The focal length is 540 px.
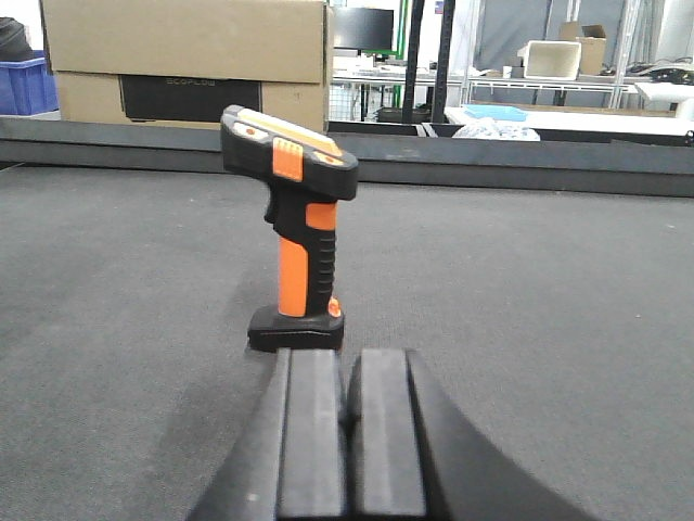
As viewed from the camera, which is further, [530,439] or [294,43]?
[294,43]

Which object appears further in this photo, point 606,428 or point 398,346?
point 398,346

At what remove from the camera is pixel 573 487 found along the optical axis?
30.7 cm

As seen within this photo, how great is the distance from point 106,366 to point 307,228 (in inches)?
7.14

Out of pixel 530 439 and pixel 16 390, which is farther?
pixel 16 390

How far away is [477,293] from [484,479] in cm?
48.9

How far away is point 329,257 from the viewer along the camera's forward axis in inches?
16.58

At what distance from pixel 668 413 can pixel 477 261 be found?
0.934 feet

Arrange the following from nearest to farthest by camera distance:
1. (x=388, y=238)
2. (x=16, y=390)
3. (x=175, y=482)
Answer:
(x=175, y=482), (x=16, y=390), (x=388, y=238)

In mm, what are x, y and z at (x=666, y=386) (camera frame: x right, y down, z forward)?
(238, 108, 403)

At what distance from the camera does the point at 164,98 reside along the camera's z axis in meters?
0.992

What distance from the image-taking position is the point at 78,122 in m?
0.982

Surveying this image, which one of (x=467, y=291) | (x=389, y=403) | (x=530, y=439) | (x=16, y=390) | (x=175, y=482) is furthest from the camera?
(x=467, y=291)

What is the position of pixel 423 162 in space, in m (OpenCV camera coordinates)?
(0.139, -0.143, 0.963)

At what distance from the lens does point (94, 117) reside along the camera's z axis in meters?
1.004

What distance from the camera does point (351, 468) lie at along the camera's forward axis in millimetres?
80

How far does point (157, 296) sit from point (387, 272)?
0.239 metres

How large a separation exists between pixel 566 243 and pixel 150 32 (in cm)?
77.0

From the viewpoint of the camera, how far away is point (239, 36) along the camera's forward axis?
3.115ft

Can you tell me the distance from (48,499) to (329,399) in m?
0.268

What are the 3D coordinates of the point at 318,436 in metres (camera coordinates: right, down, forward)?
(-0.004, 0.030, 0.084)

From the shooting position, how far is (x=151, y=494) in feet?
0.950

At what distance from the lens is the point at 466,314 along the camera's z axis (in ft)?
1.657
